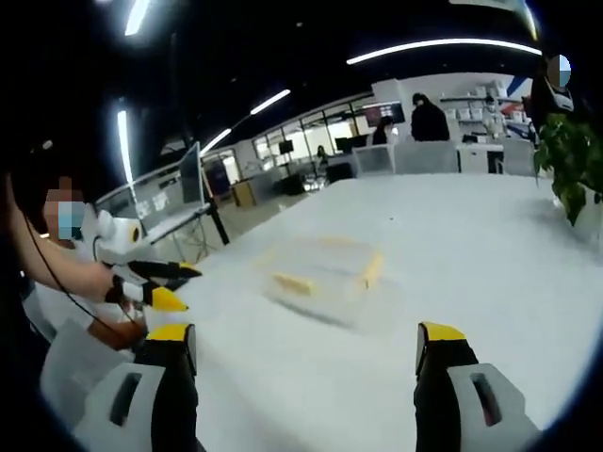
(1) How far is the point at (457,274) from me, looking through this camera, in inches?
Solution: 9.7in.
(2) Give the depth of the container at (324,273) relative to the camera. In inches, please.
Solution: 14.6in.
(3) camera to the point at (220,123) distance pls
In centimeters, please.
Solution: 447.4cm.
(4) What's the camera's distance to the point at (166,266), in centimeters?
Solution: 29.0cm.
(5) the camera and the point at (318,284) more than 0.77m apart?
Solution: No.
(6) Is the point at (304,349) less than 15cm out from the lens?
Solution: No.
